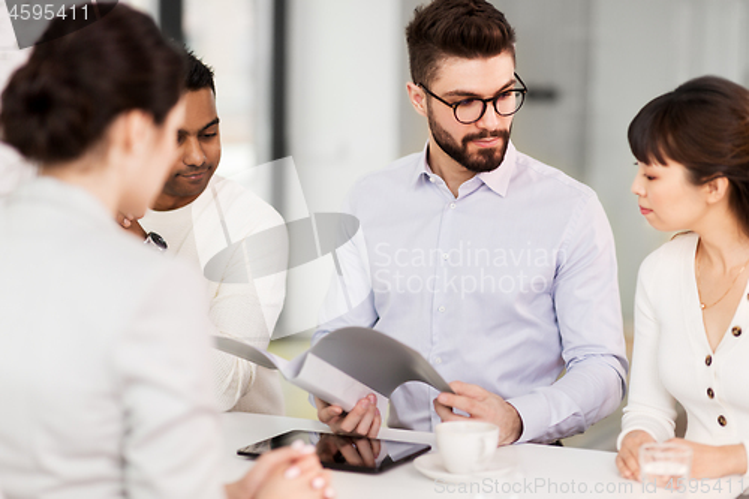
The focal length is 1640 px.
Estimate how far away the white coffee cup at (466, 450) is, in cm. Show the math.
Edges: (435, 438), (498, 438)
Physical size ≈ 9.0 cm
Size in pixels = 498 − 435 = 63 px
Distance from the camera = focal length × physical size / size in pixels = 1640 × 9.0 / 63 = 234.3 cm
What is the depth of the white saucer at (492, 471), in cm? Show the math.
Edges: (413, 464), (517, 466)
Physical size ≈ 15.1 cm
Size in pixels = √((517 − 413)² + (466 − 464)²) = 104 px
Distance from the camera = focal length × physical size / size in pixels = 1640 × 15.1 / 104 = 238.1 cm
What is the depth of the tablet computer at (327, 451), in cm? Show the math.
Edges: (238, 454), (430, 447)
Physical size ≈ 29.3 cm
Size in pixels = √((430 − 238)² + (454 − 447)²) = 192 px
Distance from the camera = focal length × physical size / size in pixels = 1640 × 29.3 / 192 = 250.3 cm
